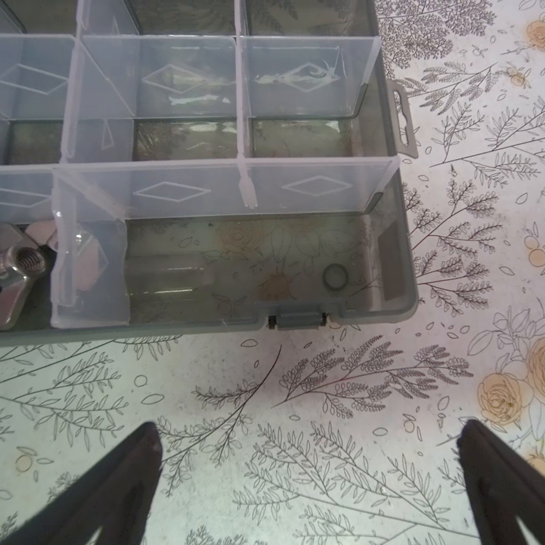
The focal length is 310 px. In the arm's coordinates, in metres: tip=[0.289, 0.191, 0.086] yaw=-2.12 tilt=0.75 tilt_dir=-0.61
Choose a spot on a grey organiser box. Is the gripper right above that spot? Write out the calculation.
Grey organiser box: pixel (408, 283)
Going straight down, the gripper lands at: (300, 405)
Offset right in the picture ≈ 0.048 m
Offset up in the picture ≈ 0.053 m
Picture right, in the arm's axes = (cos(yaw), sin(yaw)) = (cos(-2.12), sin(-2.12)) = (-0.522, -0.853)
Picture up, in the arm's axes = (-sin(yaw), cos(yaw)) = (0.853, -0.522)
Move = offset right × picture right + offset up × picture up = 0.048 × (-0.522, -0.853) + 0.053 × (0.853, -0.522) = (0.020, -0.069) m
New position = tip + move = (0.289, 0.191) + (0.020, -0.069) = (0.309, 0.122) m
Length of the move = √(0.020² + (-0.069)²) = 0.072 m
Lined up (within 0.02 m)? 0.072 ≥ 0.02, so no
